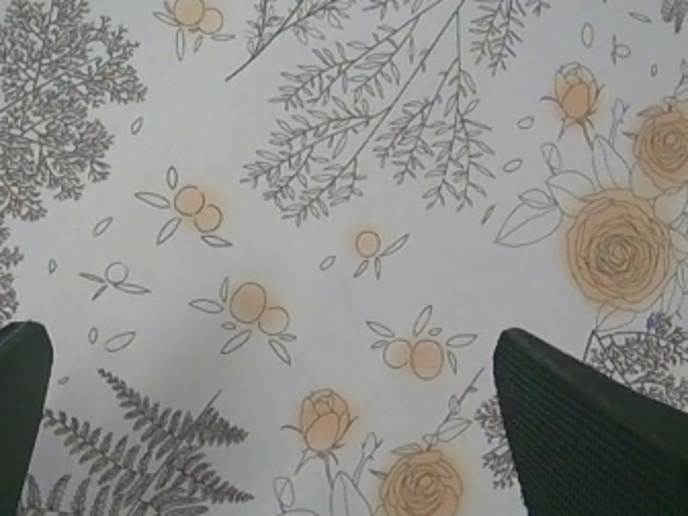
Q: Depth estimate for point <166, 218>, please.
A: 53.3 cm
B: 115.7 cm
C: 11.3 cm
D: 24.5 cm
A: D
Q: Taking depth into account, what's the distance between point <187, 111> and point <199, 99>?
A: 0.6 cm
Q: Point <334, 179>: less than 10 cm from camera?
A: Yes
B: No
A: B
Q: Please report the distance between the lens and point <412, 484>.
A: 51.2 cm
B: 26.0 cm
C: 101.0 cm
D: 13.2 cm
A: B
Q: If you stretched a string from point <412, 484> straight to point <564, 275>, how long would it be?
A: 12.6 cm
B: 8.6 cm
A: B
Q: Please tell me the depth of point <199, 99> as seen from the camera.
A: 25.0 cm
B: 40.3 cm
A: A
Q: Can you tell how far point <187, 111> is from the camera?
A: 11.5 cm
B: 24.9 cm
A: B
